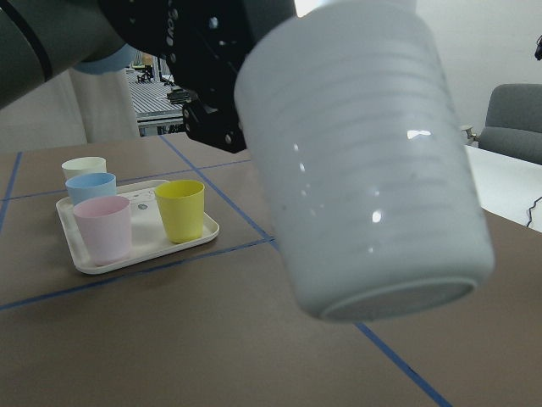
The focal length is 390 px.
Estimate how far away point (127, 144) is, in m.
1.185
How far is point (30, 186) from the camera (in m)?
0.870
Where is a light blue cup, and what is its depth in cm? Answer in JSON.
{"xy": [83, 186], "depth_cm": 67.0}
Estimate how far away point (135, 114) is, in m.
1.777
